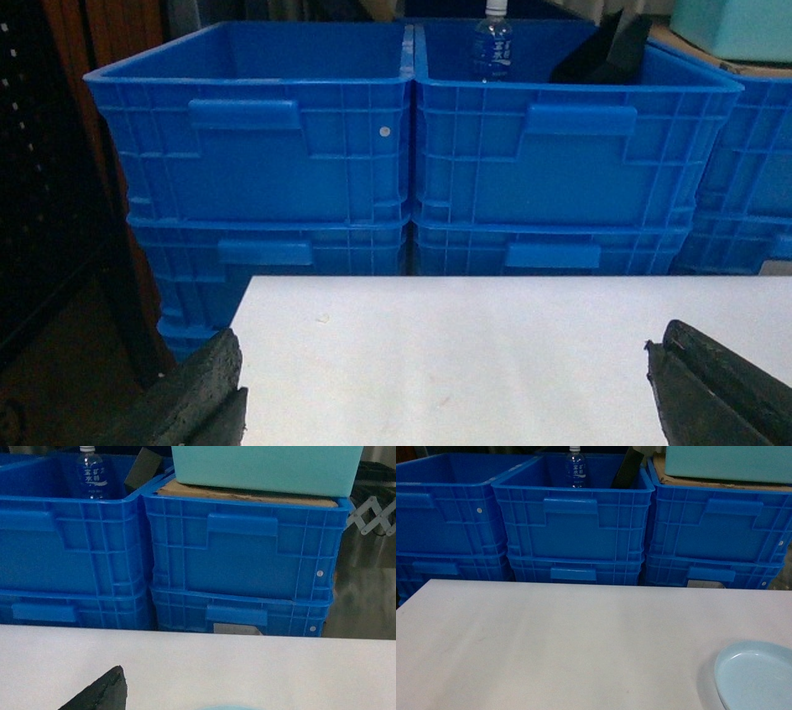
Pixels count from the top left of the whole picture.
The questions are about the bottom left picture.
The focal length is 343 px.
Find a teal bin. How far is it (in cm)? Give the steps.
Location: (265, 450)
Endpoints: (171, 450), (359, 461)
Apparent size = sqrt((359 - 171)^2 + (461 - 450)^2) = 188 px
Physical size ≈ 30.1 cm
Distance = focal length * physical size / apparent size = 343 * 30.1 / 188 = 54.9 cm
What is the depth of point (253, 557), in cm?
54.5
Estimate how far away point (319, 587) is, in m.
0.564
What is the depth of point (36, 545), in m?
0.513
